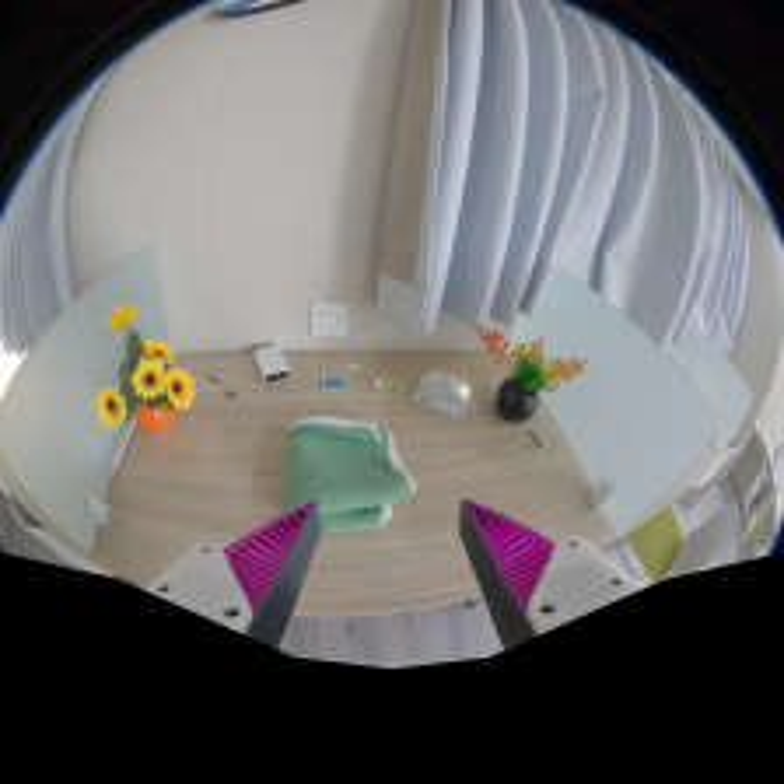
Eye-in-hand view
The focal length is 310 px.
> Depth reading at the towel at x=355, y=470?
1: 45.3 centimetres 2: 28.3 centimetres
1: 45.3 centimetres
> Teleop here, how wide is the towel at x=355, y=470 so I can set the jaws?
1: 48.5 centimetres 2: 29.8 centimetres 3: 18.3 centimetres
3: 18.3 centimetres
